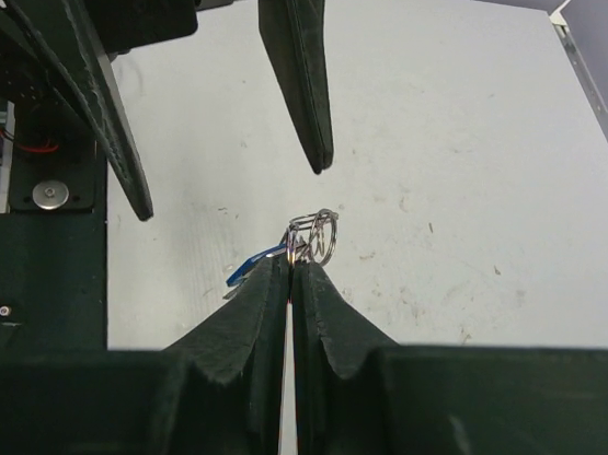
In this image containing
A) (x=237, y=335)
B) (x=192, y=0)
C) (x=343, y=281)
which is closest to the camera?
(x=237, y=335)

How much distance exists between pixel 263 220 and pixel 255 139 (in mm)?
98

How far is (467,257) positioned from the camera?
54.8 centimetres

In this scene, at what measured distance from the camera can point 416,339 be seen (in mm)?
487

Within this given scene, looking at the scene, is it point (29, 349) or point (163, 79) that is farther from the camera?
point (163, 79)

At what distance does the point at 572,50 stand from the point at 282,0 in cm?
84.3

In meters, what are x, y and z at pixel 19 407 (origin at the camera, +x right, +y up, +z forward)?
(-0.019, -0.012, 0.032)

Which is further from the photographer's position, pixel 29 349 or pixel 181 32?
pixel 29 349

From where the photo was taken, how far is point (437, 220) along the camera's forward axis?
1.825 feet

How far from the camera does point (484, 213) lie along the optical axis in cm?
58.3

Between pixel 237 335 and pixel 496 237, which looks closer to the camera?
pixel 237 335

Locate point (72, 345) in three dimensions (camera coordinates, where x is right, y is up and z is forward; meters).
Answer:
(-0.188, -0.096, 0.386)

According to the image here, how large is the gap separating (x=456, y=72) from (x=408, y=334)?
1.296 ft

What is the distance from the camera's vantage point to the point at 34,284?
0.39 meters

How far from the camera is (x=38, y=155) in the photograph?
0.43 meters

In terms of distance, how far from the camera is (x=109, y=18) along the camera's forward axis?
168 millimetres

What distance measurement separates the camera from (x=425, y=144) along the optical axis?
59.7 cm

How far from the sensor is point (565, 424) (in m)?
0.03

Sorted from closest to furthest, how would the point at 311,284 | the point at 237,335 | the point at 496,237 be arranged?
the point at 237,335, the point at 311,284, the point at 496,237

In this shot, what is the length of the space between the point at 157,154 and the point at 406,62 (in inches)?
14.51

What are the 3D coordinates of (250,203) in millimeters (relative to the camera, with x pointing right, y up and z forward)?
(-55, 24, 490)

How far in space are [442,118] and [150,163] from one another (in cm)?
37.7

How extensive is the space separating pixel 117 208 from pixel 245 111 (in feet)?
0.59
